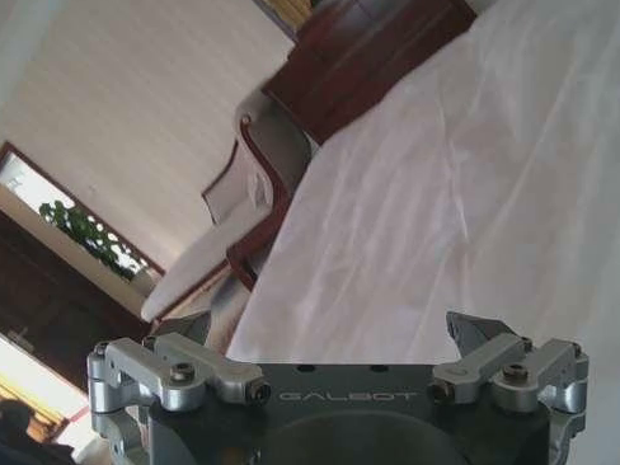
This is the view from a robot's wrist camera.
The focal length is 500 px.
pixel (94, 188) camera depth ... 421 centimetres.
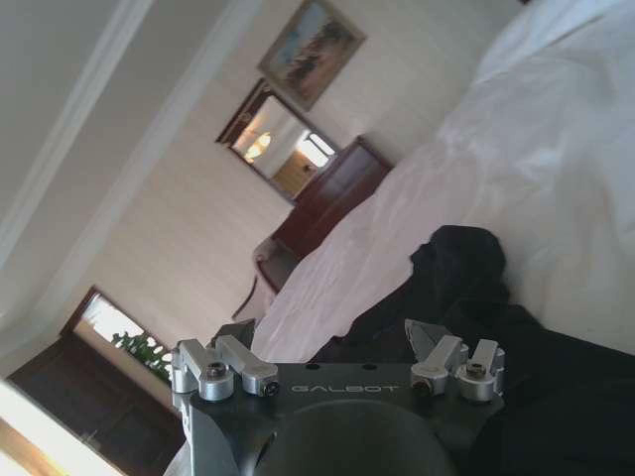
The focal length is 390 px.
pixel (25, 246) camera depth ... 353 centimetres.
